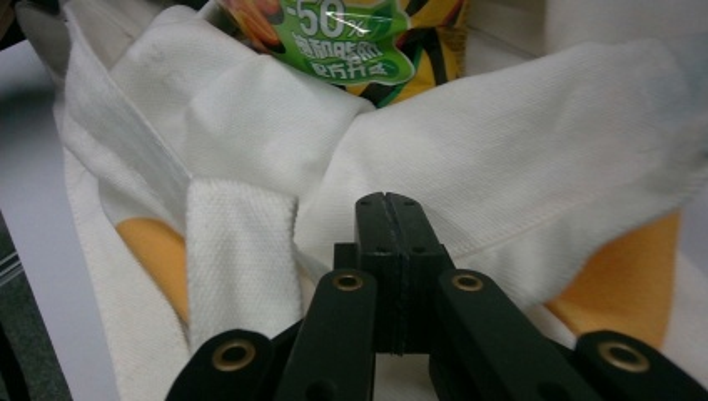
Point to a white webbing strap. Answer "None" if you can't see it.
(x=242, y=251)
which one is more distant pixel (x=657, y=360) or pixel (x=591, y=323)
Pixel (x=591, y=323)
